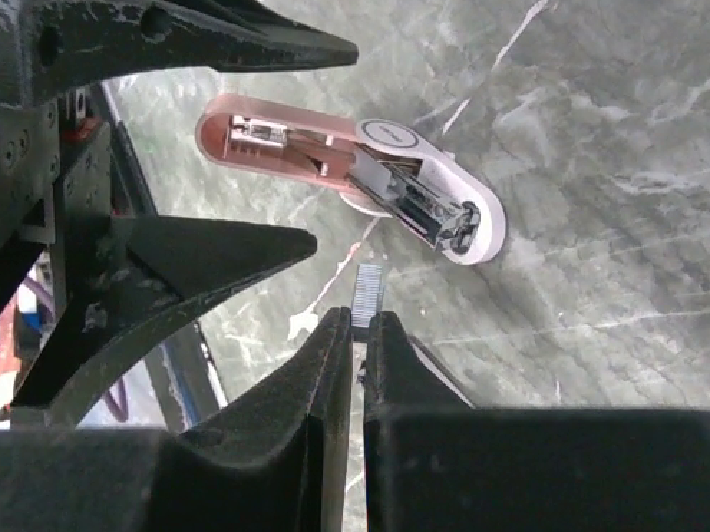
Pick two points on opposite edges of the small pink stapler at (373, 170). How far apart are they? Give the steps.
Actual span ≈ 10.9 cm
Endpoints: (209, 102), (505, 225)
Apparent span = √((505 − 209)² + (225 − 102)²) = 321 px
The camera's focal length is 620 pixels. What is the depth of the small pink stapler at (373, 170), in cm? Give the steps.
Depth = focal length × actual span ÷ apparent span = 620 × 10.9 ÷ 321 = 21.1 cm
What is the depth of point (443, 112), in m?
0.22
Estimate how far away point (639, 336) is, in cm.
17.3
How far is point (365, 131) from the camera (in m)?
0.22
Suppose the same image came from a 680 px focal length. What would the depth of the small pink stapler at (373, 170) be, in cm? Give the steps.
Depth = focal length × actual span ÷ apparent span = 680 × 10.9 ÷ 321 = 23.1 cm
